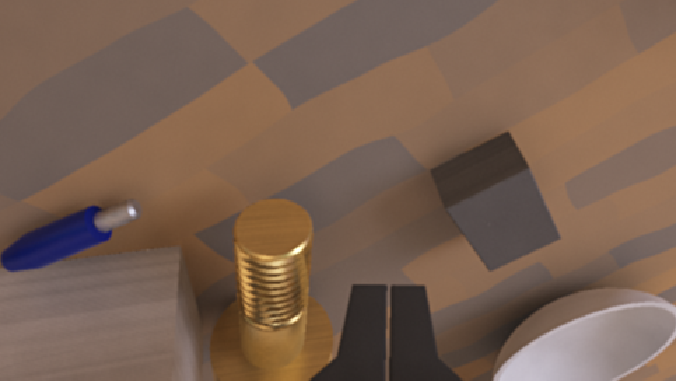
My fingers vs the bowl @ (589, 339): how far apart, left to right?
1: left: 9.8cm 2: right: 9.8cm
2
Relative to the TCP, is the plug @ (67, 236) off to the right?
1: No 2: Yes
1
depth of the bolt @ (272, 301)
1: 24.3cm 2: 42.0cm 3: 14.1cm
3
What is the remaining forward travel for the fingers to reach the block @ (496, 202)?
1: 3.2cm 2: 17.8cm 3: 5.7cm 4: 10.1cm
1
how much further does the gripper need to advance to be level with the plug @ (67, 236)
1.2cm
